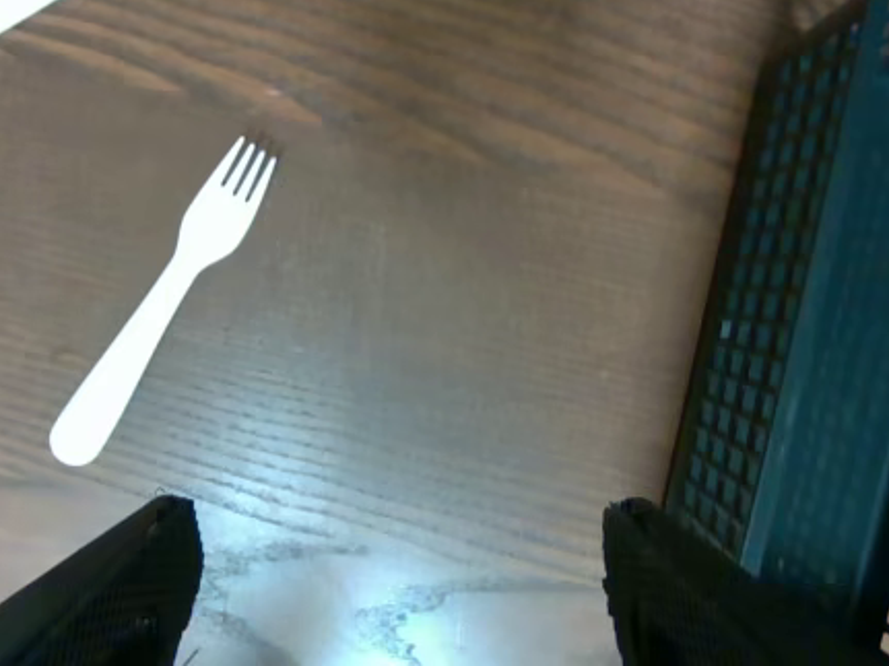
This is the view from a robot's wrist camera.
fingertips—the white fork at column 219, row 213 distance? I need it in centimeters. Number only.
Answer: 22.1
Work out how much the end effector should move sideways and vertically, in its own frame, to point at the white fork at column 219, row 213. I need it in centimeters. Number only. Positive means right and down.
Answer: (-7.5, 2.4)
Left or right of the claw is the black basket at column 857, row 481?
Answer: right
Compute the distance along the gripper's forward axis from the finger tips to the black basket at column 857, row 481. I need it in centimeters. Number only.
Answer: 16.9
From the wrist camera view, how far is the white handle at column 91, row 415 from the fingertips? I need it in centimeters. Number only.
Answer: 23.9
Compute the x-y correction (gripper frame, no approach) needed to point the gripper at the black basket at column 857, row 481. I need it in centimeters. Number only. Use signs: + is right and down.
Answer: (21.6, 14.1)
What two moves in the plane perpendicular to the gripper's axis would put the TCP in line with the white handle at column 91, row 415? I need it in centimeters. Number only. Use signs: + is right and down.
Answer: (-13.2, 10.4)
